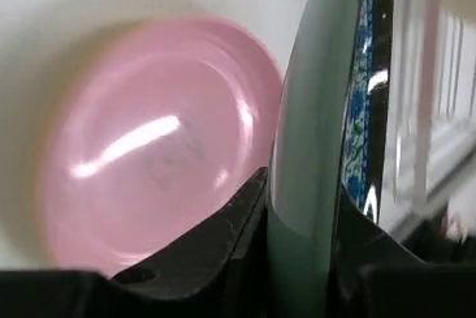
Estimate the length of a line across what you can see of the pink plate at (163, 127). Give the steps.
Physical size ~ 18.7 cm
Edge pixels: (39, 221), (266, 51)
Apparent size = sqrt((266 - 39)**2 + (221 - 51)**2) = 284 px
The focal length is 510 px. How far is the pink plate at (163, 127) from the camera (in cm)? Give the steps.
Depth = focal length * physical size / apparent size = 510 * 18.7 / 284 = 33.6 cm
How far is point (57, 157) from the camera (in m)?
0.27
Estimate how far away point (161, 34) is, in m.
0.31
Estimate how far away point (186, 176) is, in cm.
36.3
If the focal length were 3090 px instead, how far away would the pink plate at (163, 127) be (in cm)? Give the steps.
Depth = focal length * physical size / apparent size = 3090 * 18.7 / 284 = 203.5 cm
